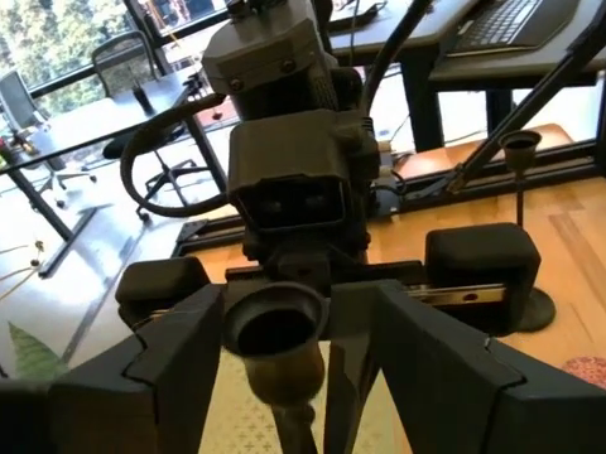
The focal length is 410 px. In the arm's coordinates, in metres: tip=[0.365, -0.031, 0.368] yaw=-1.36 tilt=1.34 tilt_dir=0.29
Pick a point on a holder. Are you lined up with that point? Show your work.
Holder: pixel (278, 331)
Where the gripper would land, going straight down: (310, 335)
Gap right in the picture ≈ -0.009 m
Gap up in the picture ≈ 0.004 m
Picture right, in the arm's axes = (cos(yaw), sin(yaw)) = (cos(-1.36), sin(-1.36)) = (0.209, -0.978)
Picture up, in the arm's axes = (-sin(yaw), cos(yaw)) = (0.978, 0.209)
Move = gap right × picture right + gap up × picture up = -0.009 × (0.209, -0.978) + 0.004 × (0.978, 0.209) = (0.002, 0.010) m
Goal = tip + move = (0.365, -0.031) + (0.002, 0.010) = (0.367, -0.021) m
Distance to move = √(0.002² + 0.010²) = 0.010 m
Lined up (within 0.02 m)? 0.010 < 0.02, so yes
